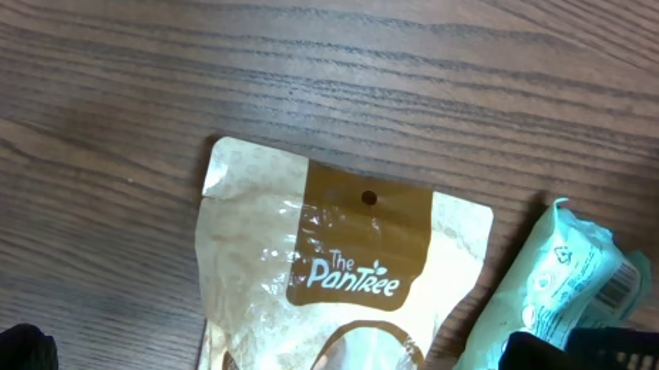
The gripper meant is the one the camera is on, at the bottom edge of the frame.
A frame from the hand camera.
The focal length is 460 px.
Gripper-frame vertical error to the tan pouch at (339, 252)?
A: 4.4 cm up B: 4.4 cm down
B
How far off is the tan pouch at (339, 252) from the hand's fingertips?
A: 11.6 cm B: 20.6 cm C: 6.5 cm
A
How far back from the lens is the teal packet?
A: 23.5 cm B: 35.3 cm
A
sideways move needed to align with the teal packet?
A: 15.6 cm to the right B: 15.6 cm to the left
A
